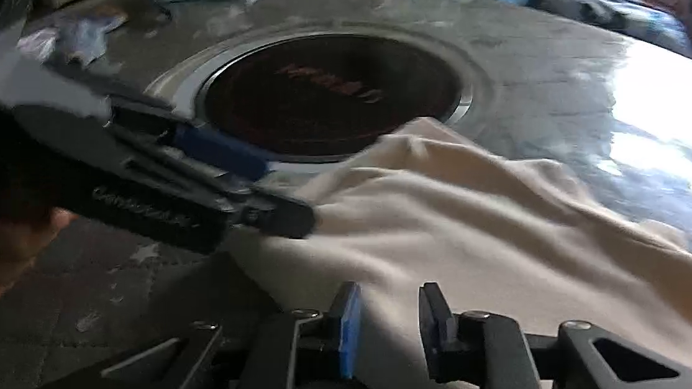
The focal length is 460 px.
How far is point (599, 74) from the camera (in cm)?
43.0
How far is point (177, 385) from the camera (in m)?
0.064
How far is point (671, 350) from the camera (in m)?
0.166
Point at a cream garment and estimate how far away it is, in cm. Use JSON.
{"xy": [514, 238], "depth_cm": 22.5}
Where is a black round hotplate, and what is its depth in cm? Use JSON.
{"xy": [317, 97], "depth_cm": 37.9}
